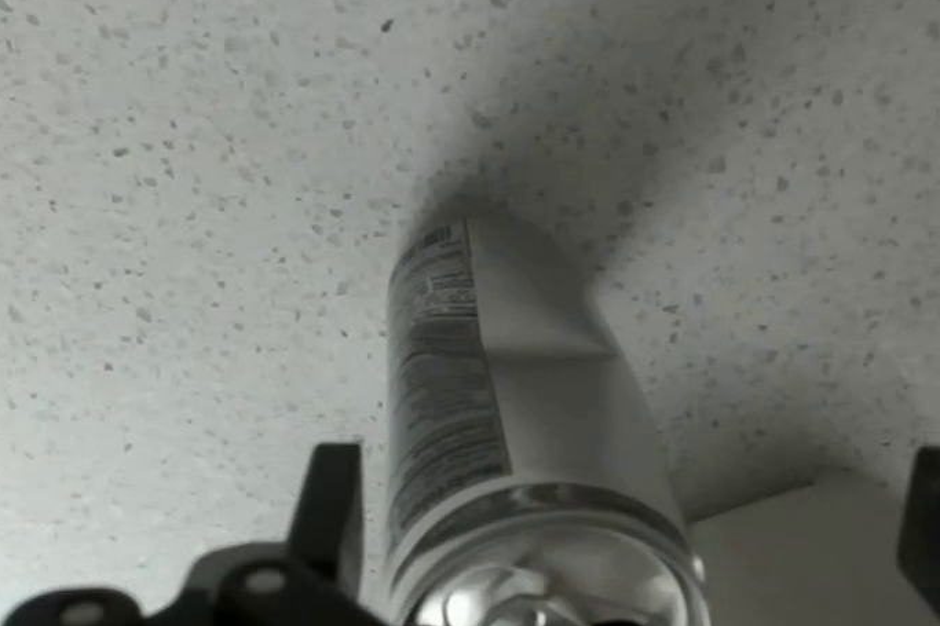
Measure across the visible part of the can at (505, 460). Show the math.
Physical size ≈ 5.2 cm
Endpoints: (390, 460), (664, 460)
Size in pixels = 664 - 390 = 274 px
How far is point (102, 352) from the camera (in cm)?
30.7
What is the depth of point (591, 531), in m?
0.17
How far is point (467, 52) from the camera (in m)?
0.27
